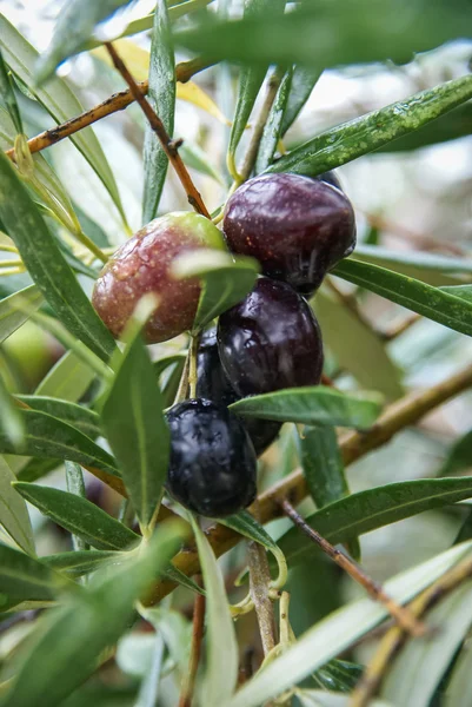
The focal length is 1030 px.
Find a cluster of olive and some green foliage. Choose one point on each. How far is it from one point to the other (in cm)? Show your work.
Cluster of olive: pixel (244, 330), depth ~ 16.3 cm
Green foliage: pixel (139, 429), depth ~ 14.6 cm
Offset in the image plane ~ 2.1 cm
Depth offset = 16.3 - 14.6 = 1.7 cm
Straight-line distance = sqrt(offset in the image plane**2 + depth offset**2) = sqrt(2.1**2 + 1.7**2) = 2.7 cm
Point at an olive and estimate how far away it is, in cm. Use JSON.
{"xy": [154, 276], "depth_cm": 16.5}
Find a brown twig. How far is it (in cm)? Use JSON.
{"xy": [161, 136], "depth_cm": 17.0}
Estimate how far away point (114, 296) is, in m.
0.168
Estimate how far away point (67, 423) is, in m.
0.161
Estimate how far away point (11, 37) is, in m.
0.188
